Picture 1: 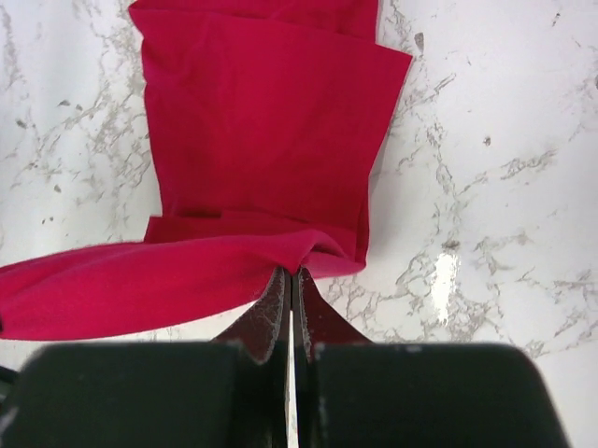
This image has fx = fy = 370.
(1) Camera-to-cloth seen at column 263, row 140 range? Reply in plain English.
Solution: It's roughly 311 millimeters from the lens.
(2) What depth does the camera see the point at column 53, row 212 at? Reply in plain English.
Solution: The point at column 53, row 212 sits about 394 millimeters away.
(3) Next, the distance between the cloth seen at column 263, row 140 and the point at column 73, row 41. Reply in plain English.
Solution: Around 248 millimeters.
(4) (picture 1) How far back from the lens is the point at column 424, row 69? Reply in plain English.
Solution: Looks like 285 millimeters.
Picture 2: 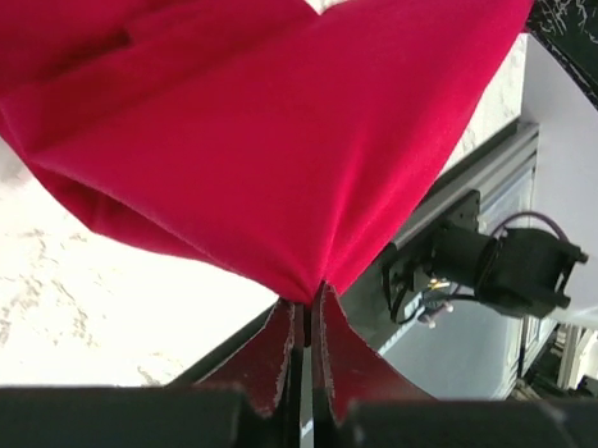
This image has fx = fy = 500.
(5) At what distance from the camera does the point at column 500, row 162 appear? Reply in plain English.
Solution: Estimated at 670 millimeters.
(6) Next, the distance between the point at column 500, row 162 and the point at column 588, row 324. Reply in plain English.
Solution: approx 275 millimeters
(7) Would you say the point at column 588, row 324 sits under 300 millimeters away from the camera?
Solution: no
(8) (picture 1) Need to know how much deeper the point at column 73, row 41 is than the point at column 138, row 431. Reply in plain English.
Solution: 349 millimeters more distance.
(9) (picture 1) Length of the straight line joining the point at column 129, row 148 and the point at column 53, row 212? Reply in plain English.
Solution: approx 120 millimeters
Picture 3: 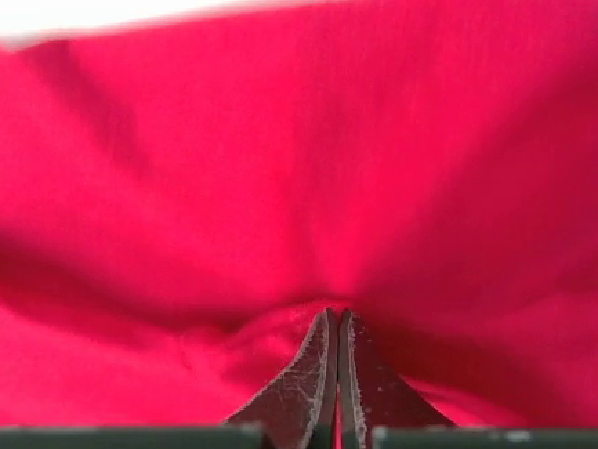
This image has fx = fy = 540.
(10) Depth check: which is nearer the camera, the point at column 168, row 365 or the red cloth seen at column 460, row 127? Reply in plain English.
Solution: The red cloth seen at column 460, row 127.
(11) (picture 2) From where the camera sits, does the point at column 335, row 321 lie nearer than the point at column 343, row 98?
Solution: yes
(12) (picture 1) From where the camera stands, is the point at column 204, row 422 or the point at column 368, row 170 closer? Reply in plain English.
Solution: the point at column 204, row 422
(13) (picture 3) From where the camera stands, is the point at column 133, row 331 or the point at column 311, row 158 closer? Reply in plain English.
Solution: It's the point at column 311, row 158.
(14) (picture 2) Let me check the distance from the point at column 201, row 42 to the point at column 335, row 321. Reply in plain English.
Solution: They're about 193 millimeters apart.
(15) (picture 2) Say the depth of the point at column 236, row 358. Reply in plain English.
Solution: Its depth is about 88 millimeters.
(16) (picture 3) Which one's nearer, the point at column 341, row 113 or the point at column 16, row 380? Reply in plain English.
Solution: Looks like the point at column 341, row 113.
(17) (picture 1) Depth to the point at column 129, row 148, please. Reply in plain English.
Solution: The point at column 129, row 148 sits about 364 millimeters away.
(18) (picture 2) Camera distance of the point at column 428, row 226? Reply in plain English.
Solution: The depth is 549 millimeters.
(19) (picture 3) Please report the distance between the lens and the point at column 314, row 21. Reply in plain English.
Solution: It's about 144 millimeters away.
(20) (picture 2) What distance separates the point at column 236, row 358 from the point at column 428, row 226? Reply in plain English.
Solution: roughly 487 millimeters
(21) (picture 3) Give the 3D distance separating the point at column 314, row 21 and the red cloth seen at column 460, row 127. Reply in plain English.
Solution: Roughly 47 millimeters.
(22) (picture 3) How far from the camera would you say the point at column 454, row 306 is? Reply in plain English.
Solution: Around 150 millimeters.
